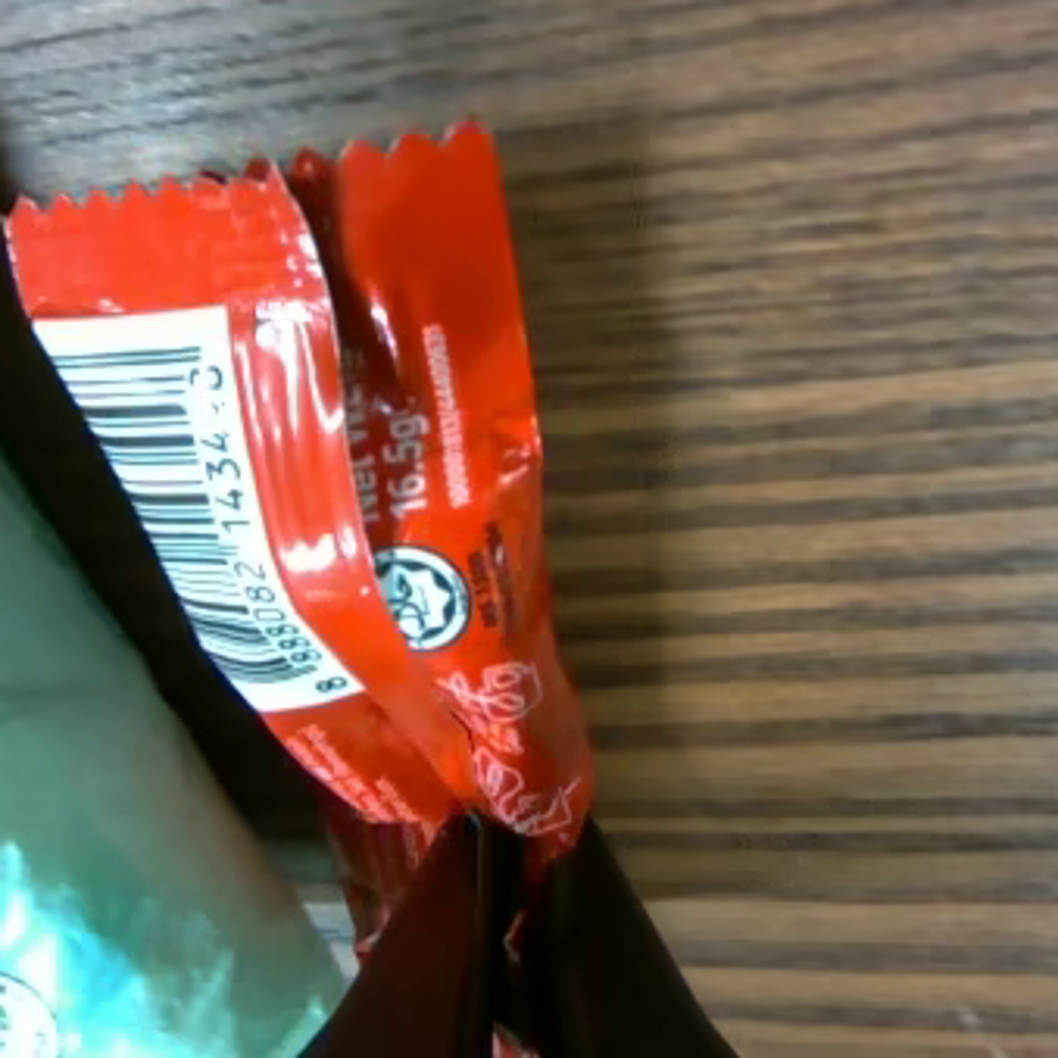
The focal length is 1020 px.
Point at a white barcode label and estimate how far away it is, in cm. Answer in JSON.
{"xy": [145, 360], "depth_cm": 6.7}
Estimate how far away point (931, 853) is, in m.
0.09
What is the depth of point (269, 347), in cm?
6.4
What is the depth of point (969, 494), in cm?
7.3
